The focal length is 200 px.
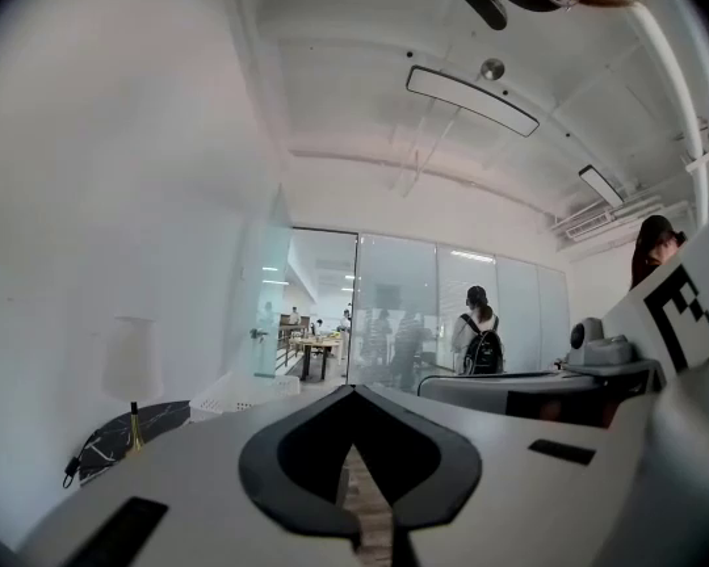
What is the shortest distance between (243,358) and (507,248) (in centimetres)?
392.4

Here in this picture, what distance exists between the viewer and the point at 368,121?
6.652 ft

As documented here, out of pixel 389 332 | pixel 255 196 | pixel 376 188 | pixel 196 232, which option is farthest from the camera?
pixel 376 188

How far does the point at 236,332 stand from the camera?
1330 mm

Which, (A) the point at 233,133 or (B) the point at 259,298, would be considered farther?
(B) the point at 259,298

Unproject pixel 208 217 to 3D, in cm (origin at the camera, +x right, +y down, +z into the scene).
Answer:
(-78.8, -36.3, 89.5)

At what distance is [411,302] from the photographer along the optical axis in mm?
2476

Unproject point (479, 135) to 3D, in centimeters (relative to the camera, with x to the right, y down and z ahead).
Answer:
(159.8, -188.7, 194.4)

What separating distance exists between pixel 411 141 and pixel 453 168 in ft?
2.76

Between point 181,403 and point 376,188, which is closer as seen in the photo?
point 181,403

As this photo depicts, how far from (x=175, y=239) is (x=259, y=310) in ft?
3.10

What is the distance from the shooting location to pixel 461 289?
2590 millimetres

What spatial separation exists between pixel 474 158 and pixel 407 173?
1.02 metres

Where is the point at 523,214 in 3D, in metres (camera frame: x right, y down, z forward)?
(3.220, -1.331, 3.024)

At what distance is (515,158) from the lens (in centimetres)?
211.2

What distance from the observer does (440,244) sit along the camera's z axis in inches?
105.40

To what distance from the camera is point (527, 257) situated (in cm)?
285.9

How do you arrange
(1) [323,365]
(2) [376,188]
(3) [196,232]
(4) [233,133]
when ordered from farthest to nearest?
(1) [323,365] > (2) [376,188] > (4) [233,133] > (3) [196,232]

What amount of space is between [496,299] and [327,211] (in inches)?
110.09

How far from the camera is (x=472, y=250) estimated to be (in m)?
2.72

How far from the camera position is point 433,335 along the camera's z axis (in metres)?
2.43

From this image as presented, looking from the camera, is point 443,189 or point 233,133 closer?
point 233,133

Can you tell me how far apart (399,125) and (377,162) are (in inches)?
27.88
